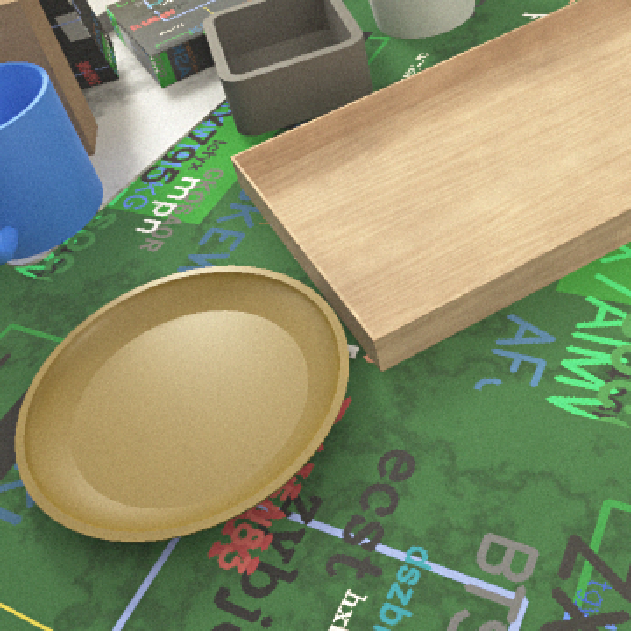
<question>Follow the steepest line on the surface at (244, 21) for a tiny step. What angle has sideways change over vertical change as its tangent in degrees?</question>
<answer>0</answer>
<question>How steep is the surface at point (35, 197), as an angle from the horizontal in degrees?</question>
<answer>90</answer>
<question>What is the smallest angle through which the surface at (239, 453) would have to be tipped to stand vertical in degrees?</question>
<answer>90</answer>
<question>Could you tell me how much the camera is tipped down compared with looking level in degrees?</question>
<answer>44</answer>
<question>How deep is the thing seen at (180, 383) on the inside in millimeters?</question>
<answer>12</answer>
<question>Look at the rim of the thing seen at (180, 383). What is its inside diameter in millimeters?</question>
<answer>151</answer>
